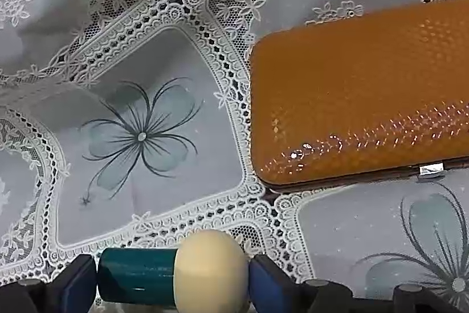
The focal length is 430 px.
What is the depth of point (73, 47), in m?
0.205
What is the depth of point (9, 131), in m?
0.266
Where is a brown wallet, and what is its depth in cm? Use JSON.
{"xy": [456, 81], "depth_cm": 14.9}
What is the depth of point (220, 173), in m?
0.208
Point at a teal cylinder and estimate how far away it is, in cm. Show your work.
Position in the image: (130, 274)
Endpoints: (135, 304), (137, 249)
Apparent size = sqrt((137 - 135)^2 + (304 - 249)^2) = 55 px
Real size: about 2.0 cm
Depth = focal length * real size / apparent size = 430 * 2.0 / 55 = 15.6 cm
